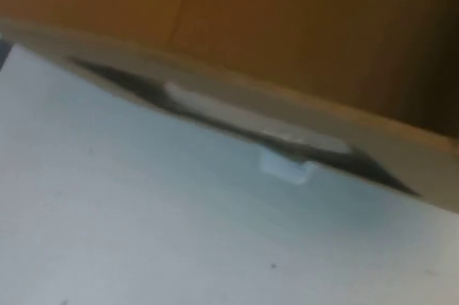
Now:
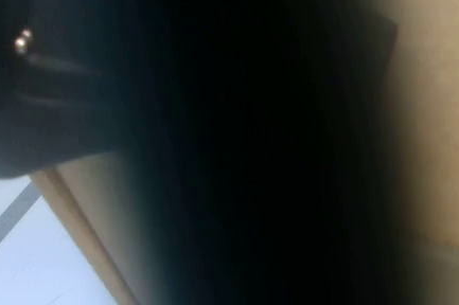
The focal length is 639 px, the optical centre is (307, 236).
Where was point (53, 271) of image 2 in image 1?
out of view
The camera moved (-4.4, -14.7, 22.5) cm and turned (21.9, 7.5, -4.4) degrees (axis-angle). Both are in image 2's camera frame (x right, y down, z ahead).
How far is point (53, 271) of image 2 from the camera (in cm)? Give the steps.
Same point in image 1: out of view, so can't triangulate
Depth by eye ≈ 62.0 cm
